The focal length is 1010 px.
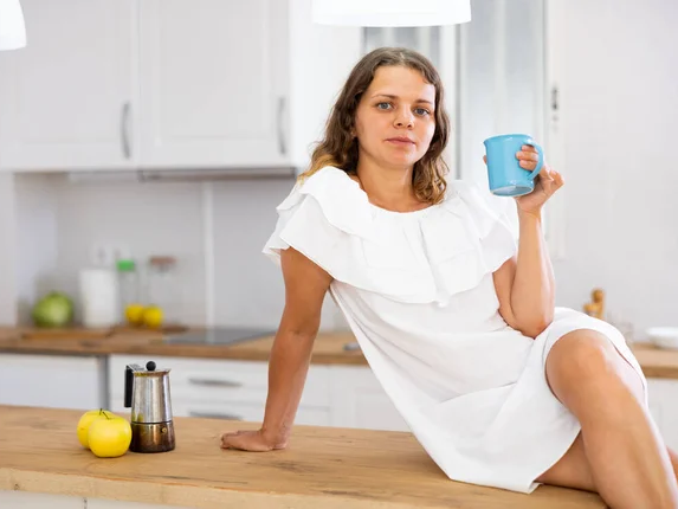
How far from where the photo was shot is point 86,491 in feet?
6.14

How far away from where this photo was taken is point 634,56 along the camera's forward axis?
3.64 meters

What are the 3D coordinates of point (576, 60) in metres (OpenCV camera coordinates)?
(0.87, -0.71, 3.69)

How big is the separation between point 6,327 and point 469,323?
2.75 m

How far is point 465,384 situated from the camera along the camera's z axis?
6.65ft

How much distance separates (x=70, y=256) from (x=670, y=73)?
2576mm

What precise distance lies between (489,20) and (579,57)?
36cm

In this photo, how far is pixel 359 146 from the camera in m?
2.19

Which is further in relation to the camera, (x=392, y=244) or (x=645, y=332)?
(x=645, y=332)

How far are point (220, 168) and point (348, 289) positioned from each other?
5.81ft

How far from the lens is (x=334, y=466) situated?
1945 mm

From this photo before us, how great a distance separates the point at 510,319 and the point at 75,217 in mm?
2817

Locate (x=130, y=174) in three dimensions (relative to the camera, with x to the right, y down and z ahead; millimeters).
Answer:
(-802, -308, 3877)

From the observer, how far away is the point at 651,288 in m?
3.64

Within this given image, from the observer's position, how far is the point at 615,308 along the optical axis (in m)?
3.67

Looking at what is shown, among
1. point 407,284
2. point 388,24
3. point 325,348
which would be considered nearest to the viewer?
point 388,24

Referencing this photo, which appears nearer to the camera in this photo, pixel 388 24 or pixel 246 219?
pixel 388 24

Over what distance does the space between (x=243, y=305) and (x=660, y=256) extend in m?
1.63

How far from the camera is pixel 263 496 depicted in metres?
1.76

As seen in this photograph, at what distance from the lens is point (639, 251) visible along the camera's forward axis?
3656 mm

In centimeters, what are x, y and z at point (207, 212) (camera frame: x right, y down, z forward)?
(-54, -17, 410)

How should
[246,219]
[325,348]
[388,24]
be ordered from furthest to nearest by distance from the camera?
1. [246,219]
2. [325,348]
3. [388,24]

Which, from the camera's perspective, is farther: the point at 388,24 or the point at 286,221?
the point at 286,221
